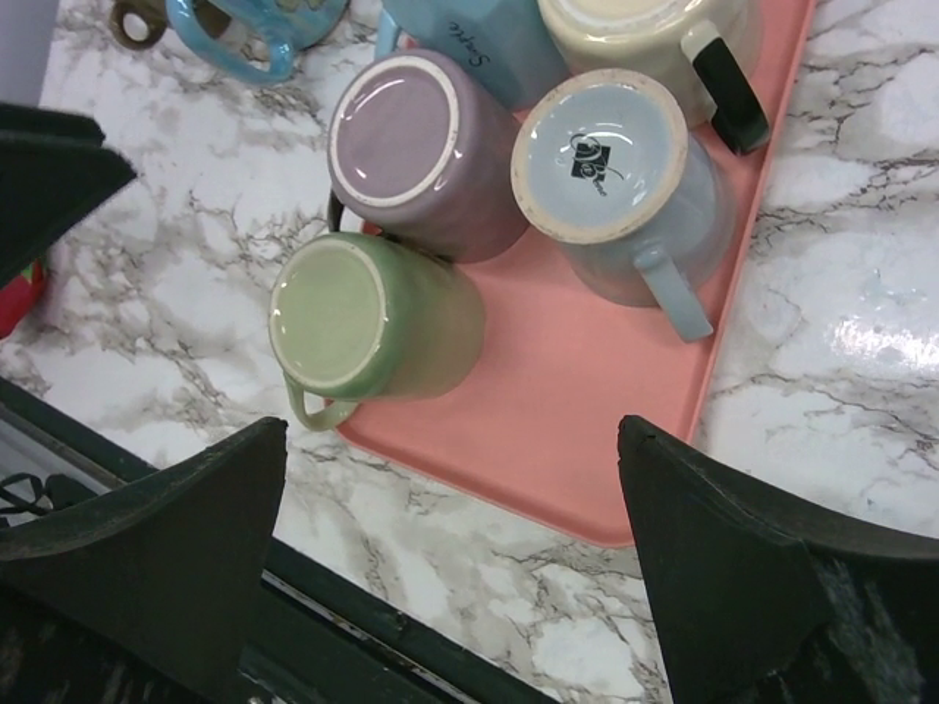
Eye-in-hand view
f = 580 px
- Hauling the pale green mug at (373, 319) over to the handle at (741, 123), which side of the pale green mug at (373, 319) is the leading side, right or left?
A. left
B. right
- B
- Would a gripper entering from the left border of the photo reach the handle sooner than one entering from the right border?
A. no
B. yes
- A
- If you cropped rows off the bottom of the photo one at a time, which of the pale green mug at (373, 319) or the handle would disappear first?
A. the handle
B. the pale green mug
- B
- Which of the handle or the blue glazed mug at (291, 25) would a ball rolled straight from the camera at constant speed take longer to hit, if aimed at each in turn?
A. the blue glazed mug
B. the handle
- A
- A horizontal line sweeps up the photo from the bottom edge. Which of the pale green mug at (373, 319) or the handle does it touch first?
A. the pale green mug
B. the handle
- A
- Without any mirroring error, which side of the gripper does the blue glazed mug at (291, 25) show up on in the camera image, right or left?
A. left
B. right
- A
